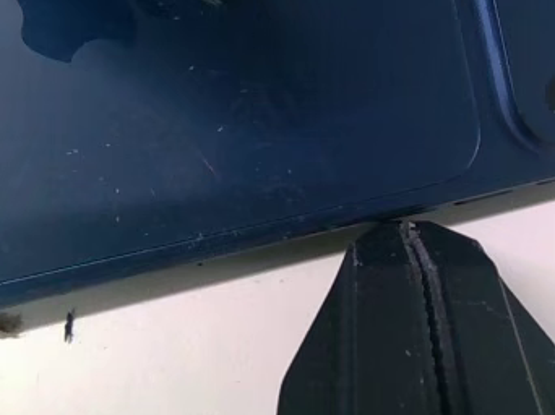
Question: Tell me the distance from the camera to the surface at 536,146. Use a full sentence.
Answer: Relative to the camera, the surface at 536,146 sits at a depth of 10cm.

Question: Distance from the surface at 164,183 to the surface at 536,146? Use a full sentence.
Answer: A straight line from the surface at 536,146 to the surface at 164,183 would be 6cm long.

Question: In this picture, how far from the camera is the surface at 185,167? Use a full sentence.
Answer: The distance from the camera to the surface at 185,167 is 9cm.

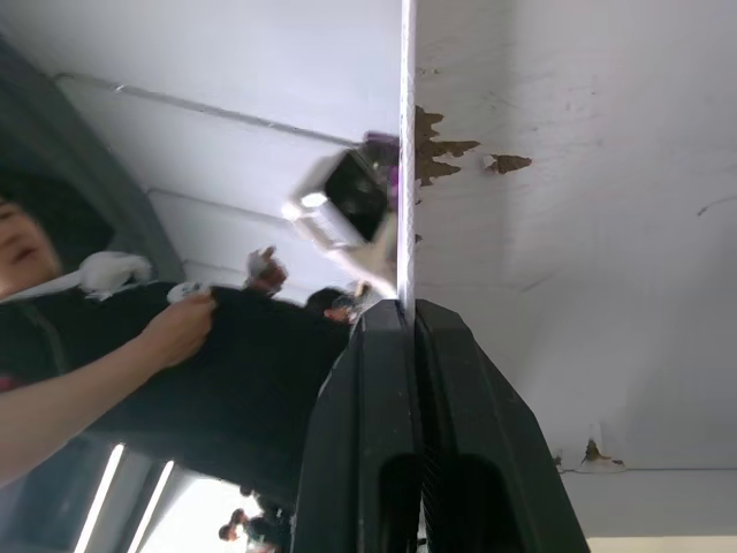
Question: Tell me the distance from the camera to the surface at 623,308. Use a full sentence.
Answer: Relative to the camera, the surface at 623,308 sits at a depth of 11cm.

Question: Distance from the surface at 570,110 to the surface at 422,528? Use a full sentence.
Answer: A straight line from the surface at 422,528 to the surface at 570,110 would be 10cm long.

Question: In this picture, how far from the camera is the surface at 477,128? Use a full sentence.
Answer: The distance from the camera to the surface at 477,128 is 11cm.

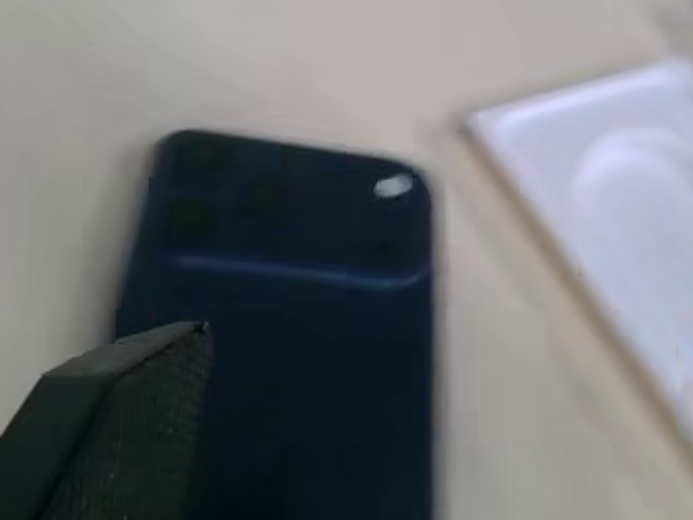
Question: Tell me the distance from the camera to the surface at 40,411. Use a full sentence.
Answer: Relative to the camera, the surface at 40,411 sits at a depth of 7cm.

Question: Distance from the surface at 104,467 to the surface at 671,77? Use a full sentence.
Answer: A straight line from the surface at 671,77 to the surface at 104,467 would be 26cm long.

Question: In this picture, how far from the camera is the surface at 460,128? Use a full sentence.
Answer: The distance from the camera to the surface at 460,128 is 25cm.

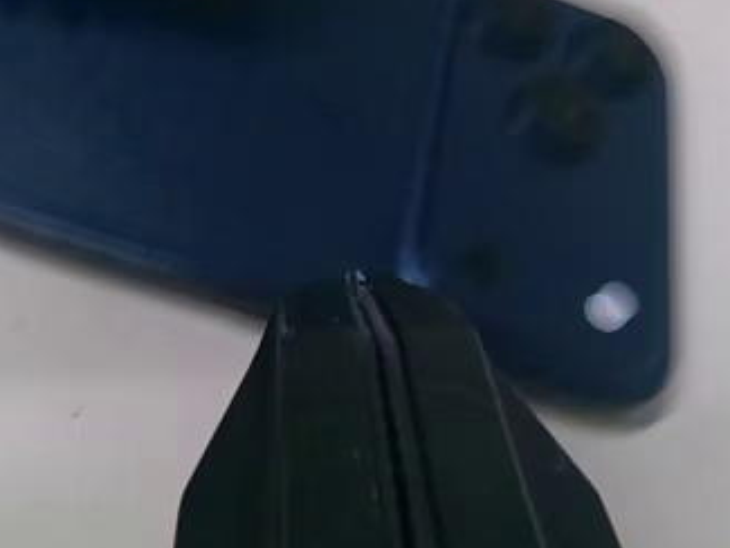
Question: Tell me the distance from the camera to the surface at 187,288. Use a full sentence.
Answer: Relative to the camera, the surface at 187,288 sits at a depth of 12cm.

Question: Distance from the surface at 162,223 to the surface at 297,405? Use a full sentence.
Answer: A straight line from the surface at 297,405 to the surface at 162,223 would be 5cm long.

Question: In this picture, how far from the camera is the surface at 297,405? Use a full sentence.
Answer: The distance from the camera to the surface at 297,405 is 7cm.

